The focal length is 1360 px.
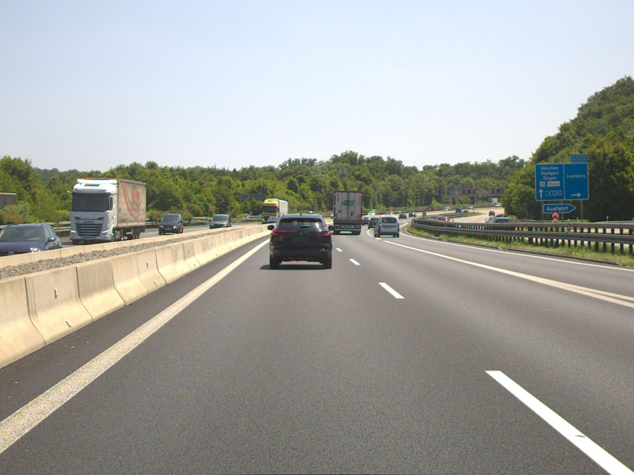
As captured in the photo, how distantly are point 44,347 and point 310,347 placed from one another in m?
3.09

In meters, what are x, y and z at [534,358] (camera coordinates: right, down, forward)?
(2.38, 1.32, 14.90)

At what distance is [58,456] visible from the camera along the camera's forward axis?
8692 millimetres

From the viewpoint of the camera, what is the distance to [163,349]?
15.8m

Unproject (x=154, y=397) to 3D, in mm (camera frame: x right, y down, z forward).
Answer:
(-1382, 1351, 11520)

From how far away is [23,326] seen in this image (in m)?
14.6

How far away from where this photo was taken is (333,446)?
9149 mm

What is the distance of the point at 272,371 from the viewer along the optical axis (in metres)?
13.7

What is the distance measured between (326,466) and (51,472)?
5.45 feet

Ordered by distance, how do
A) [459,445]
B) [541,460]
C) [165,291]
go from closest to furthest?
[541,460], [459,445], [165,291]

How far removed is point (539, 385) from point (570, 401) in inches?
52.0

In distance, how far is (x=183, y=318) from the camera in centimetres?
2013

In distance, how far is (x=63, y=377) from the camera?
42.5ft

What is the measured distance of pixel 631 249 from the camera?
52562mm

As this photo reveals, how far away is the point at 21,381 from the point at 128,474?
5262mm

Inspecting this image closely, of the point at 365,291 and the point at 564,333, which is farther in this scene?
the point at 365,291

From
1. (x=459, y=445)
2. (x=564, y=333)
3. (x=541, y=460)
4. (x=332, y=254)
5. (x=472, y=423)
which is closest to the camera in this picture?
(x=541, y=460)

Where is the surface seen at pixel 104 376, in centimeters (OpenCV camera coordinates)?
(-204, 133, 1300)

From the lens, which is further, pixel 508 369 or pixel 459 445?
pixel 508 369

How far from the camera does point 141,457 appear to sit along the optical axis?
8.62 m

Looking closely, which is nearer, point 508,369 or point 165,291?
point 508,369

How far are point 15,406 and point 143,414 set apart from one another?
112 cm

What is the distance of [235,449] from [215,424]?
3.18 feet
